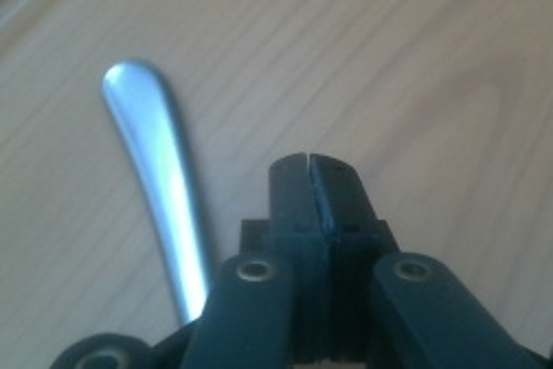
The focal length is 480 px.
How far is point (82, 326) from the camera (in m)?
0.115
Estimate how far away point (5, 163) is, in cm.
12.9
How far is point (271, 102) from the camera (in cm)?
13.6
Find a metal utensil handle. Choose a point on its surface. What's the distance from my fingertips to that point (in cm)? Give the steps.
Where the fingertips would meet: at (301, 196), depth ≈ 11.4 cm
Metal utensil handle: at (152, 152), depth ≈ 12.8 cm
Ahead = object depth - fingertip depth = 12.8 - 11.4 = 1.4 cm
Right of the fingertips ≈ -3.9 cm
Down from the fingertips ≈ -1.1 cm
Total distance = √(ahead² + right² + down²) = √(1.4² + (-3.9)² + (-1.1)²) = 4.3 cm
